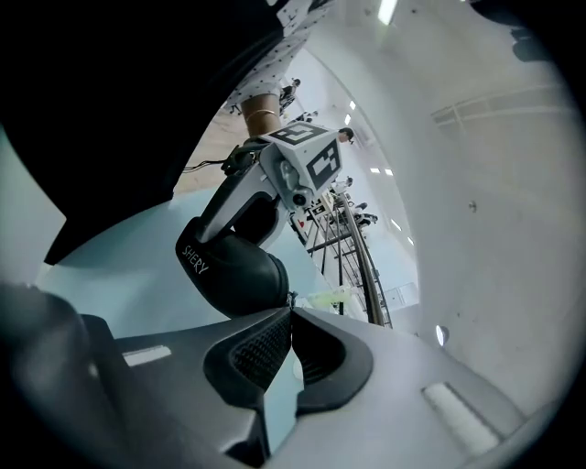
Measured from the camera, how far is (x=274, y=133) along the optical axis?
0.147m

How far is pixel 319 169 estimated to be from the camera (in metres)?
0.159

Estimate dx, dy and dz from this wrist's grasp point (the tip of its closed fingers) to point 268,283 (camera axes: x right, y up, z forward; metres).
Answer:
(-0.012, 0.016, 0.003)

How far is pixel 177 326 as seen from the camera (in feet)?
0.650

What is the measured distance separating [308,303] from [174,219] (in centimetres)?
53.9

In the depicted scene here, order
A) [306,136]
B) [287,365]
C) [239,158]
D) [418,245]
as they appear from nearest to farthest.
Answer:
[306,136] → [239,158] → [287,365] → [418,245]

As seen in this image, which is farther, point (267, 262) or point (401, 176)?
point (401, 176)

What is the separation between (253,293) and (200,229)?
0.077m

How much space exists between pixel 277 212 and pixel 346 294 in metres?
0.485

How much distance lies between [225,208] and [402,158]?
11.813ft

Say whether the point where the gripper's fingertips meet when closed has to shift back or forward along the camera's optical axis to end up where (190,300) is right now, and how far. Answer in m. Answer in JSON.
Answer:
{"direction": "forward", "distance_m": 0.137}

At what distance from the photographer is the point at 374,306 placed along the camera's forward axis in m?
0.691

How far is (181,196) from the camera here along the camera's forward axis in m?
0.332

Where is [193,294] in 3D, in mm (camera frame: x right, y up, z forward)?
(-217, -123, 255)

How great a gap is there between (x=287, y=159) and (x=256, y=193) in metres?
0.052

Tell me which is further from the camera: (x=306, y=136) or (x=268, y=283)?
(x=306, y=136)

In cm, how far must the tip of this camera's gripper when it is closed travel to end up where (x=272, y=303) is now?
1.0

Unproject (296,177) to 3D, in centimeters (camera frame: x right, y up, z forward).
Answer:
(0.5, 7.6, 16.3)

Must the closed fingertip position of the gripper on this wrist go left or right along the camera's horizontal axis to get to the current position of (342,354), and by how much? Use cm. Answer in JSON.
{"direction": "right", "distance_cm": 3.1}

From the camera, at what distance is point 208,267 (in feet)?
0.363

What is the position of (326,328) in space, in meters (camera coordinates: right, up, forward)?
(0.020, -0.053, 0.072)

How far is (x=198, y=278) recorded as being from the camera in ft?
0.365

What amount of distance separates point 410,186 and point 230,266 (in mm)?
3795

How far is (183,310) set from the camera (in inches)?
8.78

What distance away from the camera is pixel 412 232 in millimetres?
2988

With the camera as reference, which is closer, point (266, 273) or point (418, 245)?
point (266, 273)

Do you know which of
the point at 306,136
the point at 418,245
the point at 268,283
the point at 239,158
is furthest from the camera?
the point at 418,245
